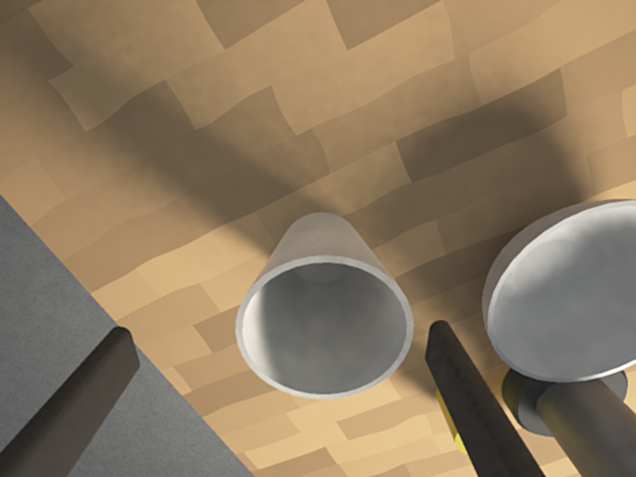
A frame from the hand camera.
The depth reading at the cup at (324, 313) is 7.9in.
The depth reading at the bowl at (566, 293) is 9.1in.
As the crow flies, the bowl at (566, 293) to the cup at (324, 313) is 7.2in.
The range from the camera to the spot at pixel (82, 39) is 6.7in.
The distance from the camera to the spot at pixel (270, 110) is 7.3in.
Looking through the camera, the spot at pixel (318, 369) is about 6.5in away.
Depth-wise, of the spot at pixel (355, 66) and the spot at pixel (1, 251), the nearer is the spot at pixel (355, 66).
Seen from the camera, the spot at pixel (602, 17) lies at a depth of 6.6in.
